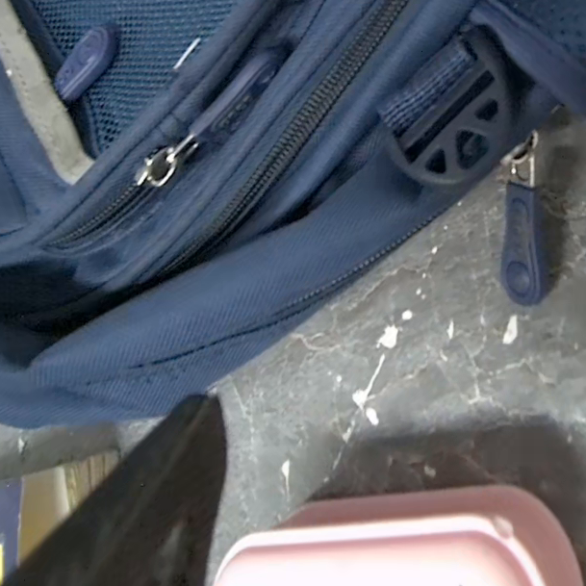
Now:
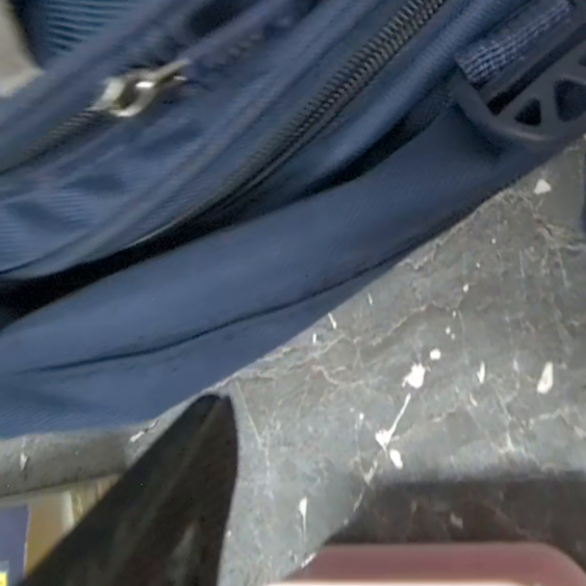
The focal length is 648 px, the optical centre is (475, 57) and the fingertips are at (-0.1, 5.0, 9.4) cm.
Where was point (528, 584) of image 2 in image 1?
[491, 517]
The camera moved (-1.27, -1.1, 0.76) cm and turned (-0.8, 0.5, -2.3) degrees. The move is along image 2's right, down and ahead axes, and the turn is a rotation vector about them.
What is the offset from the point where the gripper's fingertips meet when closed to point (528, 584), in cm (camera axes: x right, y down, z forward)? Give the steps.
Same point in image 1: (491, 517)
Lens distortion: small
Corrected for the turn = (491, 517) rotated by (0.8, -0.5, 2.3) degrees = (467, 504)
Parallax in y = 504 - 584 = -80 px
Pixels from centre = 504 - 57 = 447 px
Depth = (focal length * move down - pixels from centre * move ahead) / parallax = (648 * (-1.1) - 447 * 0.76) / (-80) = (-712.8 - 339.72) / (-80) = -1052.52 / (-80) = 13.2 cm
Right of the camera ≈ 1.1 cm
Down from the camera ≈ 10.1 cm
From the fingertips = (right, down, depth) - fingertips = (1.1, 10.1, 13.2) - (-0.1, 5.0, 9.4) = (1.2, 5.1, 3.8) cm
Would closing now pinch that exact spot? no
